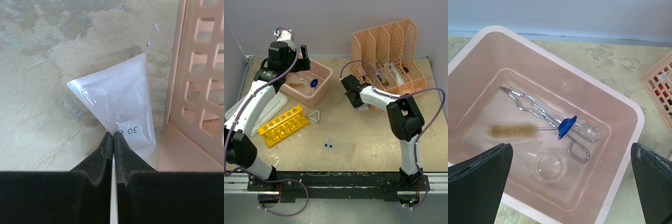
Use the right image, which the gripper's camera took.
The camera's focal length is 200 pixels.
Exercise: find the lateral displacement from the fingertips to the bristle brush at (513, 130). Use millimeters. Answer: For the bristle brush at (513, 130): 128 millimeters to the left.
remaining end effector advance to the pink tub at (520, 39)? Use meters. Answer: The pink tub at (520, 39) is 0.215 meters ahead.
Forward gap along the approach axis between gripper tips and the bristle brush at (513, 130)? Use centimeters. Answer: 16.6 centimeters forward.
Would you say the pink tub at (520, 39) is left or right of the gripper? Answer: Left, I think.
